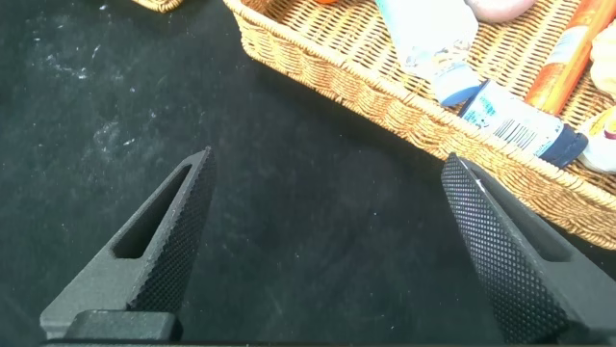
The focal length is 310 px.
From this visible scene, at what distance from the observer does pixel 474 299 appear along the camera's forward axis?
0.248 metres

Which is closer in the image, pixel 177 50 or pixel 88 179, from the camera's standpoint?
pixel 88 179

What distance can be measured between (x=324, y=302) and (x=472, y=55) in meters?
0.266

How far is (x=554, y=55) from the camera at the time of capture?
0.268 metres

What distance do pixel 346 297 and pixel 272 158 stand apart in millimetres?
138

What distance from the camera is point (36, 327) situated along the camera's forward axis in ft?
0.887

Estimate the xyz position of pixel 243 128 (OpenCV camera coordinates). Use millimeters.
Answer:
(-60, -47, 305)

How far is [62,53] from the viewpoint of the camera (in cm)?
34.7

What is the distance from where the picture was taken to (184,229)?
9.3cm

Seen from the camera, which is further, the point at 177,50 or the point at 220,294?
the point at 177,50

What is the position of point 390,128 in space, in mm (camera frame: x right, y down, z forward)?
(77, -44, 286)

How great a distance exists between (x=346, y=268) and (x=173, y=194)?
0.195 metres

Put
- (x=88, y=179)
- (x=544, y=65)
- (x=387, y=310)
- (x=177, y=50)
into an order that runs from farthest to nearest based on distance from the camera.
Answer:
(x=177, y=50) > (x=88, y=179) > (x=544, y=65) > (x=387, y=310)

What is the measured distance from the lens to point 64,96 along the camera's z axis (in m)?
0.332

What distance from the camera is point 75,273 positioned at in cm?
28.0

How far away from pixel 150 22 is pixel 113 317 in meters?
0.374

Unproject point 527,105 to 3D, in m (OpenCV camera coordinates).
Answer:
(0.169, -0.054, 0.235)

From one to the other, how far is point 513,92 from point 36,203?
46.7cm

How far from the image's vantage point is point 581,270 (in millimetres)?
75

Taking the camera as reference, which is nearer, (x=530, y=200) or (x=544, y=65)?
(x=530, y=200)

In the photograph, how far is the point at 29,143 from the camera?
321 mm

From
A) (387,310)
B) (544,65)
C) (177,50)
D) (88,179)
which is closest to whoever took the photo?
(387,310)

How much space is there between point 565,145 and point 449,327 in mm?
160
